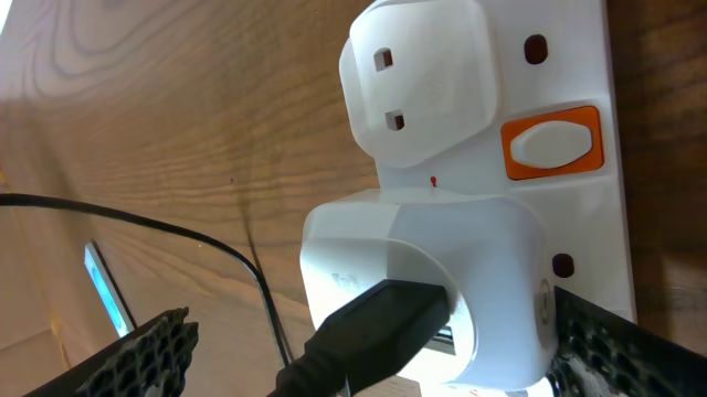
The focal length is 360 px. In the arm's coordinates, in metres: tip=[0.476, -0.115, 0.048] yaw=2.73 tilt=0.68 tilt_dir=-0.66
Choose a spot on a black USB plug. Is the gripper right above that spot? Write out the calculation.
Black USB plug: pixel (369, 338)
Going straight down, the gripper lands at: (448, 252)
Gap right in the image ≈ 0.022 m (measured in the arm's xy plane; from this camera angle, the point appears left of the landing spot)
Gap up in the image ≈ 0.020 m (measured in the arm's xy plane; from this camera angle, the point appears below the landing spot)
Image right, in the arm's axes = (cos(yaw), sin(yaw)) = (cos(2.73), sin(2.73)) = (-0.916, 0.400)
Image up, in the arm's axes = (-sin(yaw), cos(yaw)) = (-0.400, -0.916)
Move = gap right × image right + gap up × image up = 0.022 × (-0.916, 0.400) + 0.020 × (-0.400, -0.916) = (-0.028, -0.010) m
New position = tip + move = (0.476, -0.115) + (-0.028, -0.010) = (0.448, -0.125) m
Distance to move = √((-0.028)² + (-0.010)²) = 0.030 m
Lined up (within 0.02 m)? 0.030 ≥ 0.02, so no
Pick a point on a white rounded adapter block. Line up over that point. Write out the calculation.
White rounded adapter block: pixel (415, 62)
Going straight down, the gripper lands at: (448, 252)
Gap right in the image ≈ -0.002 m
Gap up in the image ≈ 0.069 m
Image right, in the arm's axes = (cos(yaw), sin(yaw)) = (cos(2.73), sin(2.73)) = (-0.916, 0.400)
Image up, in the arm's axes = (-sin(yaw), cos(yaw)) = (-0.400, -0.916)
Move = gap right × image right + gap up × image up = -0.002 × (-0.916, 0.400) + 0.069 × (-0.400, -0.916) = (-0.026, -0.064) m
New position = tip + move = (0.476, -0.115) + (-0.026, -0.064) = (0.450, -0.179) m
Distance to move = √((-0.026)² + (-0.064)²) = 0.069 m
Lined up to begin with (within 0.02 m)? 0.069 ≥ 0.02, so no
